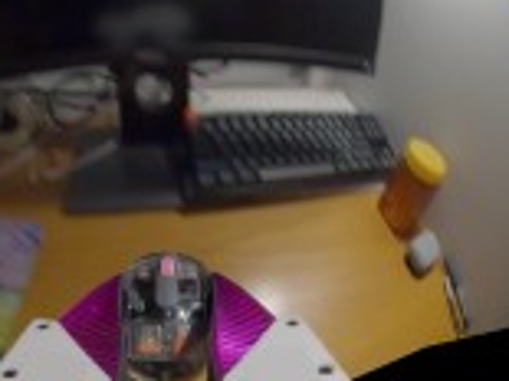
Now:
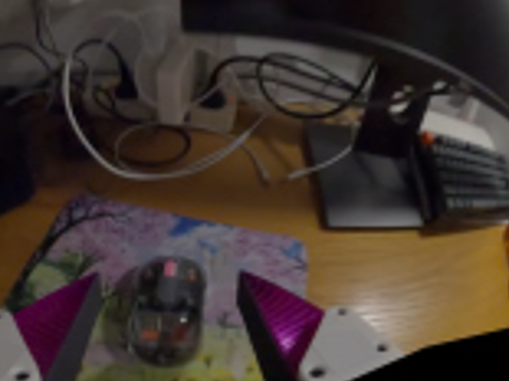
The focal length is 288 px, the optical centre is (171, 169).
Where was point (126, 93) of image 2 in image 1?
out of view
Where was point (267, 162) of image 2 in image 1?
[41, 168]
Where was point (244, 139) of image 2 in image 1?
[31, 153]
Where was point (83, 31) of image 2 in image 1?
out of view
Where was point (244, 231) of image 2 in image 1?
[4, 221]
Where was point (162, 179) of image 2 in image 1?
out of view
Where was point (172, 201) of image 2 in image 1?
out of view
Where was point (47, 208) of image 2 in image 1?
out of view
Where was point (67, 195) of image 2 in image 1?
out of view
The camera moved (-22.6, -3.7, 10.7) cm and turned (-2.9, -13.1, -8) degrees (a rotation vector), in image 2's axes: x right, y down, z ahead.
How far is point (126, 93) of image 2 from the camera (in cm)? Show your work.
Match in image 1: out of view, so can't triangulate
Depth by eye ≈ 41.9 cm
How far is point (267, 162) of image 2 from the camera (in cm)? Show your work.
Match in image 1: (41, 168)
Lens distortion: too large to triangulate
Depth by eye ≈ 35.6 cm
